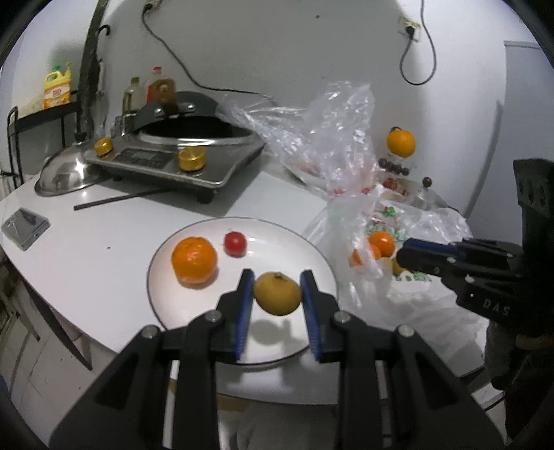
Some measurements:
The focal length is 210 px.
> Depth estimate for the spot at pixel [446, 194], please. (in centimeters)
69.4
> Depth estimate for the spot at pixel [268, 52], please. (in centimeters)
52.6
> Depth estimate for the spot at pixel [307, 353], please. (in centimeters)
15.6
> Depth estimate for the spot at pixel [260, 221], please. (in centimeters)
25.9
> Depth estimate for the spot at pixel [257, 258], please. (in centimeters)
24.1
